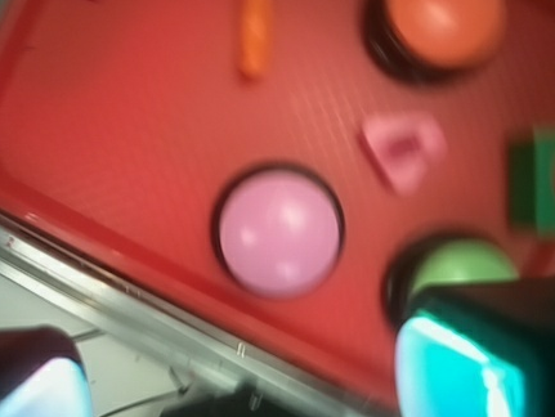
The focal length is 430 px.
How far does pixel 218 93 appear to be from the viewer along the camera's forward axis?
27.1 centimetres

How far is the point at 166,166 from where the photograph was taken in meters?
0.270

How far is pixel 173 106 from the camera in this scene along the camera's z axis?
269mm

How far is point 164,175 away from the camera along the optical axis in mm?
270

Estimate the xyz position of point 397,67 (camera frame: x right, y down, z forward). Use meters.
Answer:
(0.076, -0.089, 0.269)

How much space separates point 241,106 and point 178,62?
5.0cm

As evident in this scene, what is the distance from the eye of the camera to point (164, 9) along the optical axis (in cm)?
26.7

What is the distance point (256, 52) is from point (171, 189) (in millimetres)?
101

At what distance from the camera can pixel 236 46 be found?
27.1cm

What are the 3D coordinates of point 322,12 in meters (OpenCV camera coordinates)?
(0.030, -0.128, 0.275)

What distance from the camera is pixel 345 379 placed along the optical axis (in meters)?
0.276

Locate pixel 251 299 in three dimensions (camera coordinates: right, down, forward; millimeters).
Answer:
(-16, 59, 276)

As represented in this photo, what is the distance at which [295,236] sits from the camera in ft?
0.791

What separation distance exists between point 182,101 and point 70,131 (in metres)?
0.076

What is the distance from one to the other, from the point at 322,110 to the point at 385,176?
0.193 feet

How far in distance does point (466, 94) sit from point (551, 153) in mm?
64

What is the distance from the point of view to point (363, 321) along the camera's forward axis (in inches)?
11.11

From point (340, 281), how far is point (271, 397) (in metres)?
0.085
